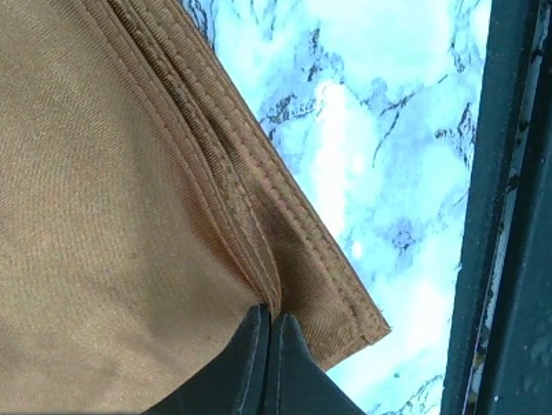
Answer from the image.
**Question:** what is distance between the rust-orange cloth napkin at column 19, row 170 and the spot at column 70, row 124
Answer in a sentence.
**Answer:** A string stretched from the rust-orange cloth napkin at column 19, row 170 to the spot at column 70, row 124 would measure 0.018 m.

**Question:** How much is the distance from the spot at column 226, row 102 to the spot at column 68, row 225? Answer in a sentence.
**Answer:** Between the spot at column 226, row 102 and the spot at column 68, row 225, the distance is 0.051 m.

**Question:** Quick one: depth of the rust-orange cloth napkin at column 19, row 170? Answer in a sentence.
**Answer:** The photo places the rust-orange cloth napkin at column 19, row 170 at a depth of 0.136 m.

